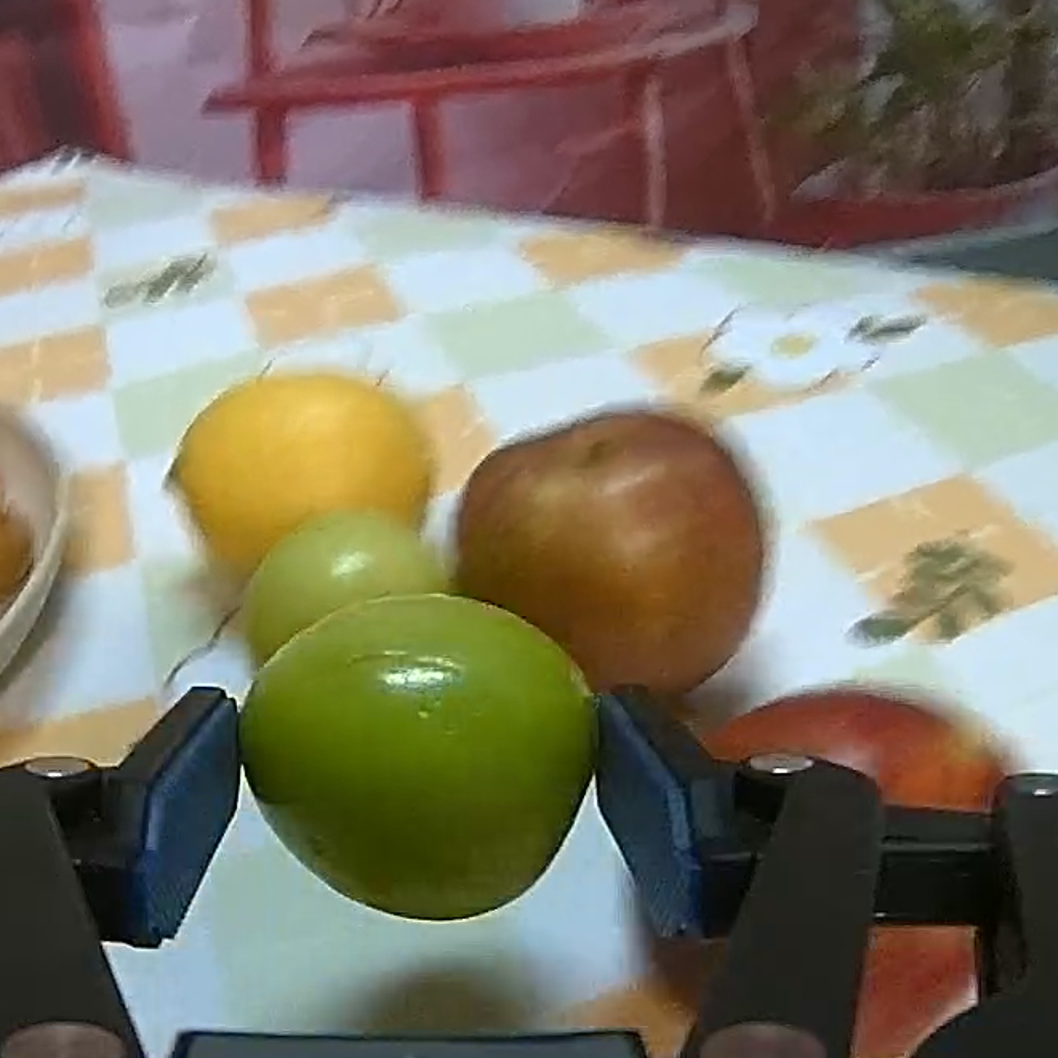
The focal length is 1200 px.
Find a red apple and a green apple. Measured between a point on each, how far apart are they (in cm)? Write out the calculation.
Red apple: at (612, 548), depth: about 21.9 cm
Green apple: at (420, 751), depth: about 12.6 cm
Difference in the image plane: about 3.8 cm
Depth difference = 21.9 - 12.6 = 9.3 cm
Distance = sqrt(difference in the image plane^2 + depth difference^2) = sqrt(3.8^2 + 9.3^2) = 10.0 cm
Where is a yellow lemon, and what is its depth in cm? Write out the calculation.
Position in the image: (301, 463)
Edges: (181, 502), (418, 422)
Apparent size = sqrt((418 - 181)^2 + (502 - 422)^2) = 250 px
Actual size: about 5.9 cm
Distance = focal length * actual size / apparent size = 1200 * 5.9 / 250 = 28.3 cm
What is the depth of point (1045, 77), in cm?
101.2
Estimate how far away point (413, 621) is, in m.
0.135
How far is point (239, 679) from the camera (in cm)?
27.0
